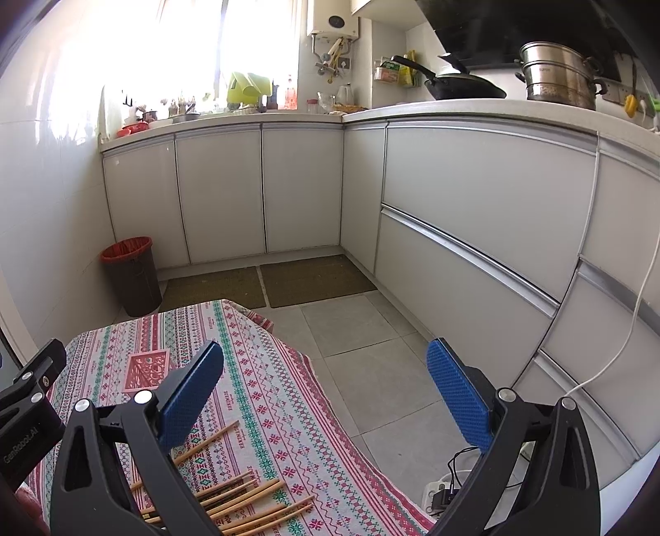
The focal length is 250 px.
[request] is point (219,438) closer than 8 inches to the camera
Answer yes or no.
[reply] No
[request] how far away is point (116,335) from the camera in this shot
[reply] 17.4 inches
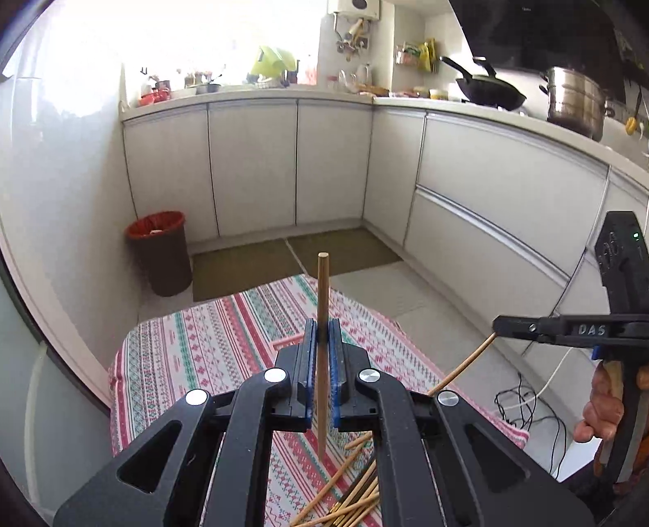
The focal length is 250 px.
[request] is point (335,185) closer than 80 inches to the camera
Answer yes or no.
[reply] Yes
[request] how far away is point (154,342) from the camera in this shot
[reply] 17.1 inches
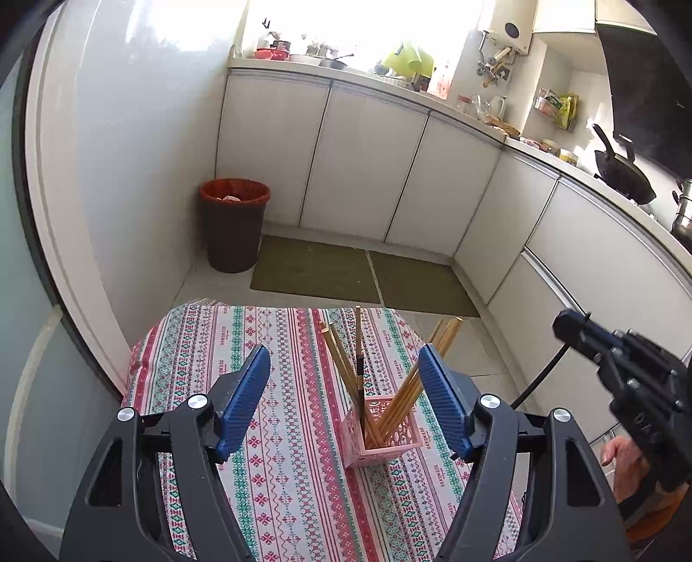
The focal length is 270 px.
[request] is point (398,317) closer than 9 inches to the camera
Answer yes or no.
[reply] No
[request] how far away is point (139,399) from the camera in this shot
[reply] 11.3 inches
